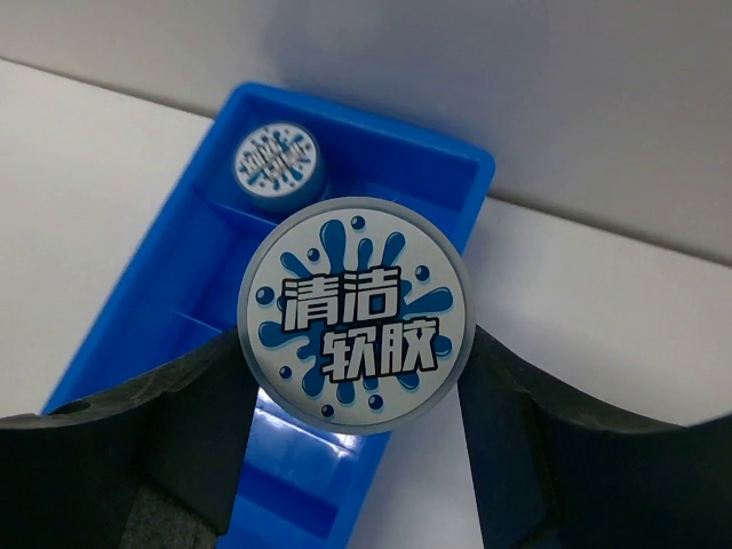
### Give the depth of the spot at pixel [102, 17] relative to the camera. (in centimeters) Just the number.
34.4

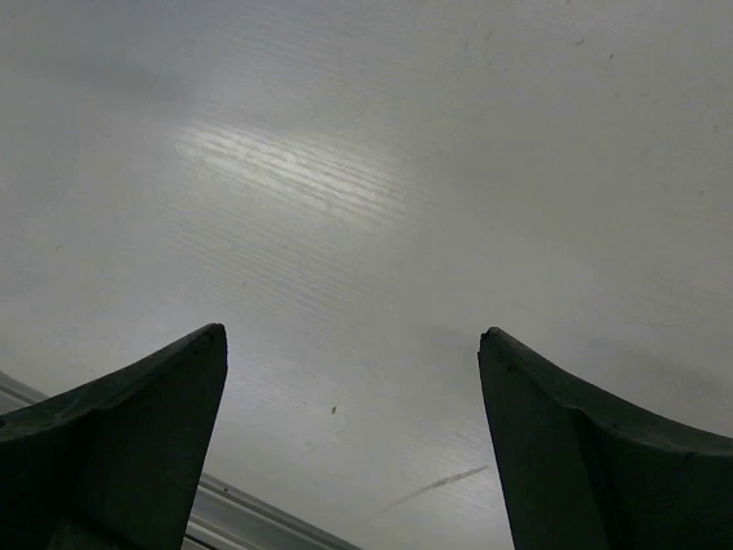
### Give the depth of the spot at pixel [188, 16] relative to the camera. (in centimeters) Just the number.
33.4

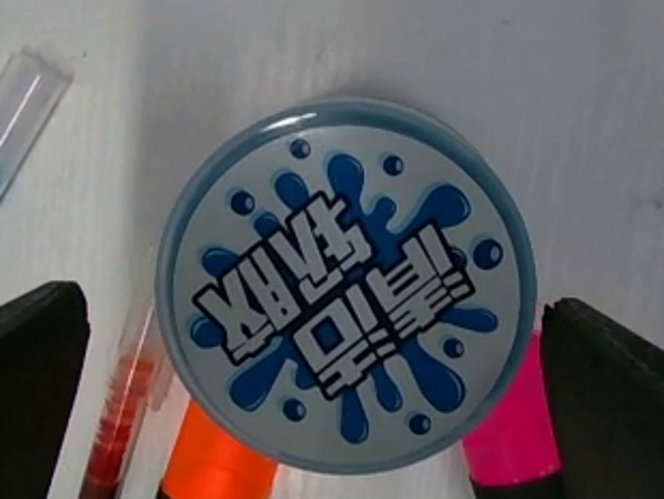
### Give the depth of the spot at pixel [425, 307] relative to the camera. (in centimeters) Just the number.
13.9

